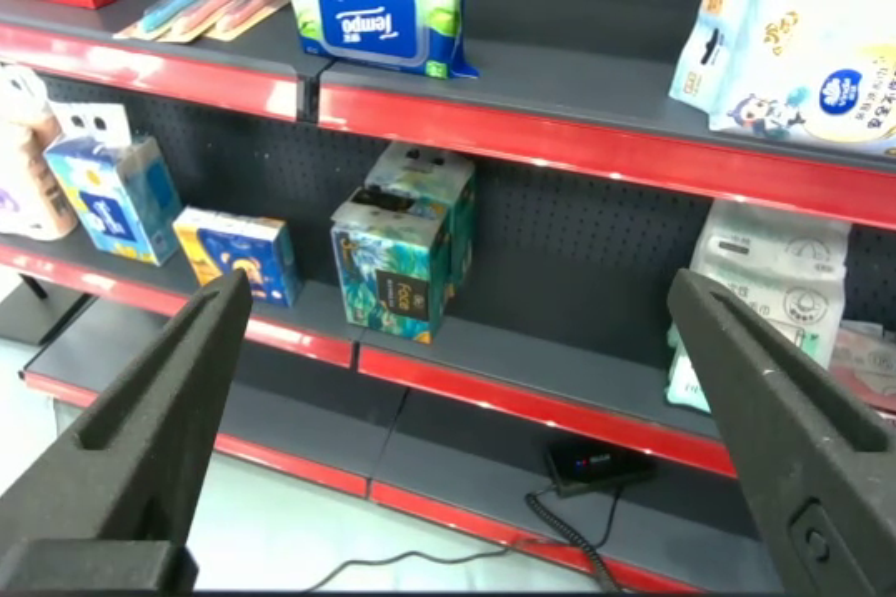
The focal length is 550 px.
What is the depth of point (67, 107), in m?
0.769
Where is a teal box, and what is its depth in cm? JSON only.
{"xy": [114, 180], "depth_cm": 76.3}
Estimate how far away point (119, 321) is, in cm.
118.6
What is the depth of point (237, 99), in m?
0.536
